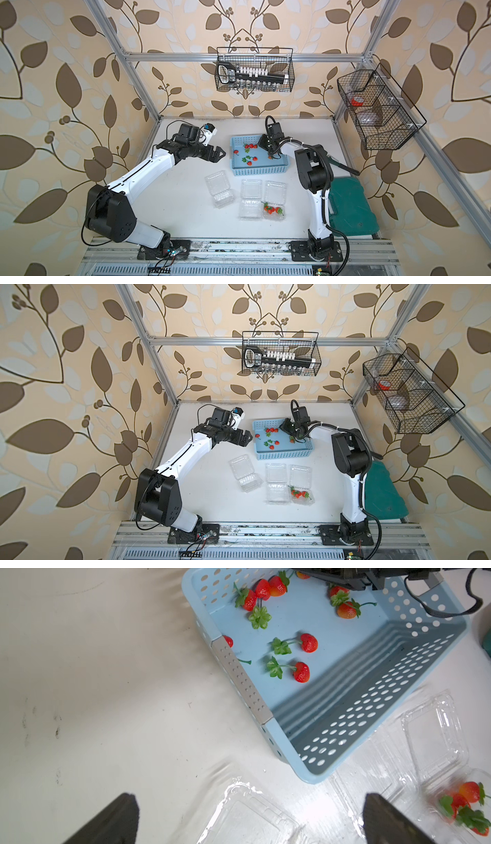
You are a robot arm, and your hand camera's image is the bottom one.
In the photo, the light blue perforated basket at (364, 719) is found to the right of the gripper.
